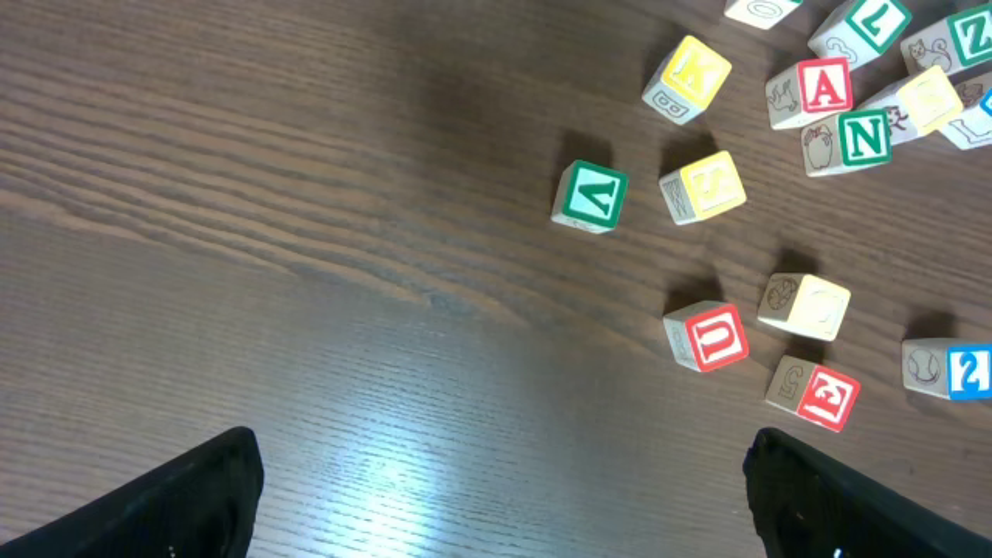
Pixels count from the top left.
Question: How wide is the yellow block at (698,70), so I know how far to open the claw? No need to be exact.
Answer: 3 centimeters

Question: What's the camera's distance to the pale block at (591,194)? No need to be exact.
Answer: 26 centimeters

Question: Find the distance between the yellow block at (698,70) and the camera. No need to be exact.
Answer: 26 centimeters

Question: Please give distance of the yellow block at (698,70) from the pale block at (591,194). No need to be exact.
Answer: 9 centimeters

